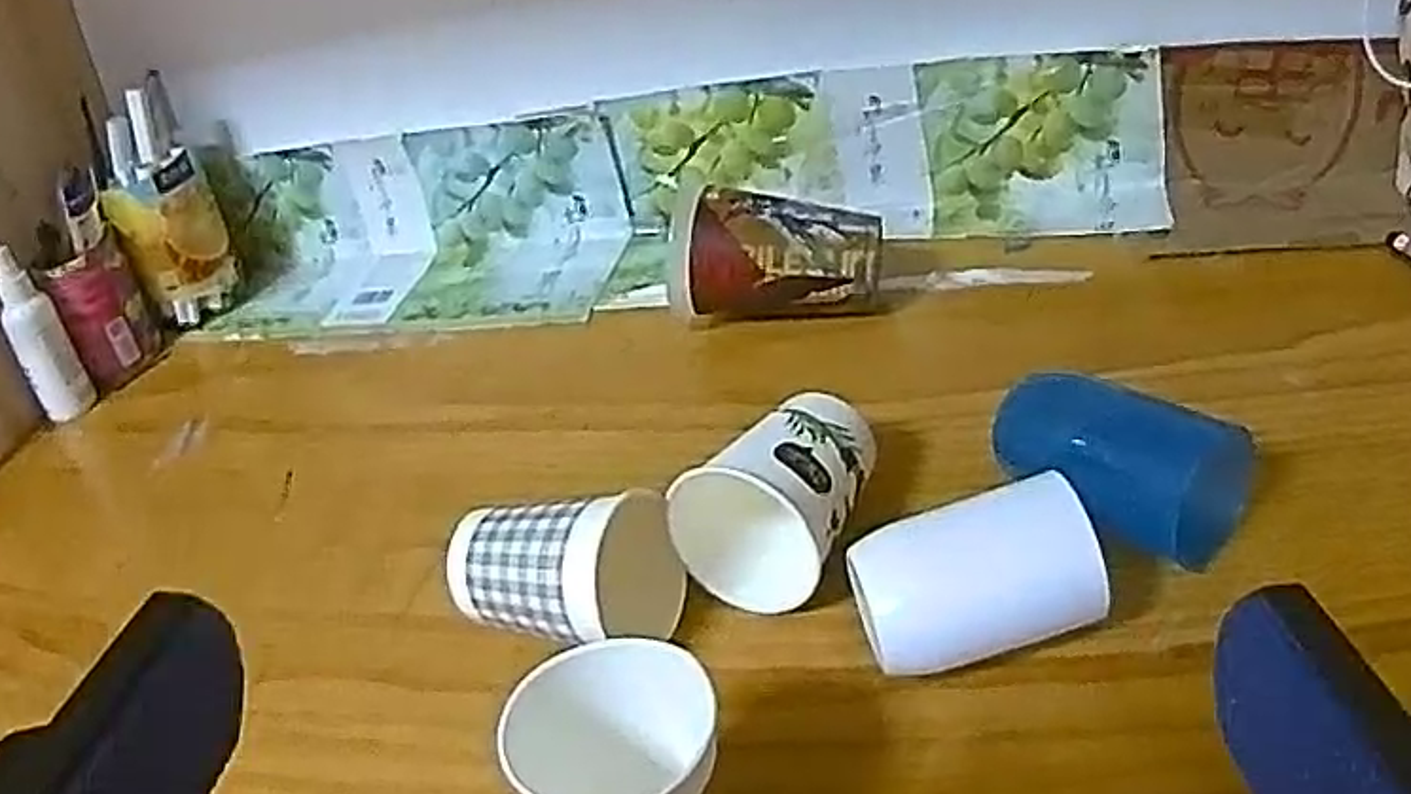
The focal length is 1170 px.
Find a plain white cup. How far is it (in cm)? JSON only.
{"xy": [982, 577], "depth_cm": 41.1}
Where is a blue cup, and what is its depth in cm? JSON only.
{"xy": [1161, 474], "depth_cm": 42.2}
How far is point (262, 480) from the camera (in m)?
0.630
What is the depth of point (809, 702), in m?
0.433
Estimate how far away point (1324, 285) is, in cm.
59.7
